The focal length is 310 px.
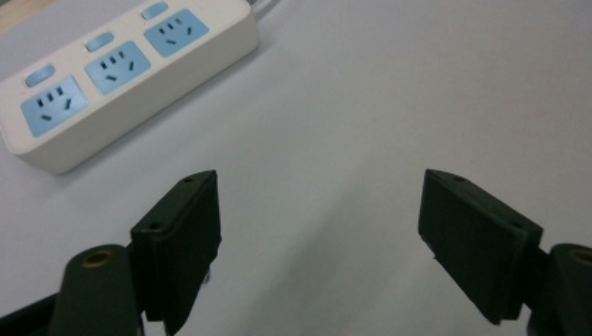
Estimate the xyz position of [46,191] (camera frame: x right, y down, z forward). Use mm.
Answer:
(-154, 15, 189)

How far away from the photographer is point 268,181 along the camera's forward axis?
6.94 inches

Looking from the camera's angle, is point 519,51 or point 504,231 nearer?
point 504,231

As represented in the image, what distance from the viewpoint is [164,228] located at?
0.068m

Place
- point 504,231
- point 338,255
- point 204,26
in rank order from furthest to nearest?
point 204,26
point 338,255
point 504,231

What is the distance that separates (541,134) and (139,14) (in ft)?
0.868

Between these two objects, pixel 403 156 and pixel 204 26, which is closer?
pixel 403 156

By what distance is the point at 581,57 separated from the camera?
19.5 cm

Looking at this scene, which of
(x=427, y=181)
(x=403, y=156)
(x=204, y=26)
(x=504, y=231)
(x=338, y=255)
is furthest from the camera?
(x=204, y=26)

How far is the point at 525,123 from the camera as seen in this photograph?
17.8cm

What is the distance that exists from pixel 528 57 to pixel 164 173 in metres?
0.245

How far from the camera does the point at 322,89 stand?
204mm

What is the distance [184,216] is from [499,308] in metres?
0.076

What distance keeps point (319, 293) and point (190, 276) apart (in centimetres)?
8.7

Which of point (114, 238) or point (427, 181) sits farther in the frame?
point (114, 238)

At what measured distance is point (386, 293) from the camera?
143 millimetres

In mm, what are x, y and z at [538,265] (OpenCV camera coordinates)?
(52, 21, 66)

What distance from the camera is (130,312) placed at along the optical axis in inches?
2.03

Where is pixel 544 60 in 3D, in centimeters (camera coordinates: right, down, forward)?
(16.3, -7.0, 20.1)

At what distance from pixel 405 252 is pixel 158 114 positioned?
0.175 meters

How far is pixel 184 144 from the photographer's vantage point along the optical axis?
19.5 cm

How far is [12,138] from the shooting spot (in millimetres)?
173

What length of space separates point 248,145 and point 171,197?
0.110 meters
